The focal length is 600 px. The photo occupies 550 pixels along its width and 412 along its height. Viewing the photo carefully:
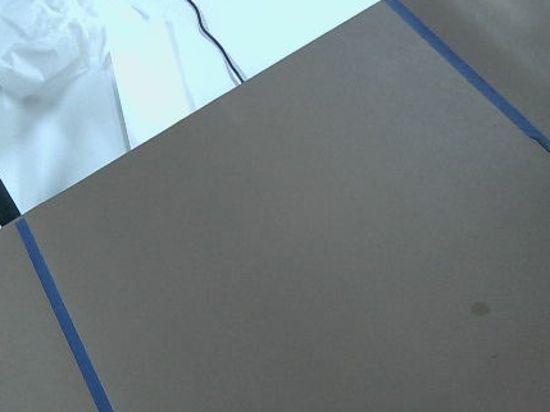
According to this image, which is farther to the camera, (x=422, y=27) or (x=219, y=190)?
(x=422, y=27)

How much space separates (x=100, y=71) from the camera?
2.409ft

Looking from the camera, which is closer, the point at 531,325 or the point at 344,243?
the point at 531,325

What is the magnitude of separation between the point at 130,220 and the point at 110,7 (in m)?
0.39

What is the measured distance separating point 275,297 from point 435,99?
0.22 meters

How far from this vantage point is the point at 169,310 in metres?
0.47

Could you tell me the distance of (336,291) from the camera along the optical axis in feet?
1.50

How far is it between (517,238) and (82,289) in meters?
0.35

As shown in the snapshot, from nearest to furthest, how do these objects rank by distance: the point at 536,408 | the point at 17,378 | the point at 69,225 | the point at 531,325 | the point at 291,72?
the point at 536,408, the point at 531,325, the point at 17,378, the point at 69,225, the point at 291,72

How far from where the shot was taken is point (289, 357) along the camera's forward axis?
1.443 feet

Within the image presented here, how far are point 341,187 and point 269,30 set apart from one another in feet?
1.01

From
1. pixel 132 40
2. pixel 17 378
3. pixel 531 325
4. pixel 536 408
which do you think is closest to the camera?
pixel 536 408

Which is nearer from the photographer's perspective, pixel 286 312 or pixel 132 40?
pixel 286 312

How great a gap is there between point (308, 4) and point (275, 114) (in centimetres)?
25.7

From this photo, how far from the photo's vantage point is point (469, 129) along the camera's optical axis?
0.51 m

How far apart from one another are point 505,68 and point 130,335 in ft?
1.28

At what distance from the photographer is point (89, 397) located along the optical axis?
1.469ft

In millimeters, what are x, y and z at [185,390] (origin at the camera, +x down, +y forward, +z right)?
(139, 440, -67)

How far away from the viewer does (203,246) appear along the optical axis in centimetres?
49.2

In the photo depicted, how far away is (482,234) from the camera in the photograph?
0.46 meters

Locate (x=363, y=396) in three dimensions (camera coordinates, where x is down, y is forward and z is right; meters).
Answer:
(0.136, 0.420, 0.063)

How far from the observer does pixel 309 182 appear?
1.658 feet

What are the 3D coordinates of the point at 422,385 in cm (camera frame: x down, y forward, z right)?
(12.8, 41.8, 10.4)
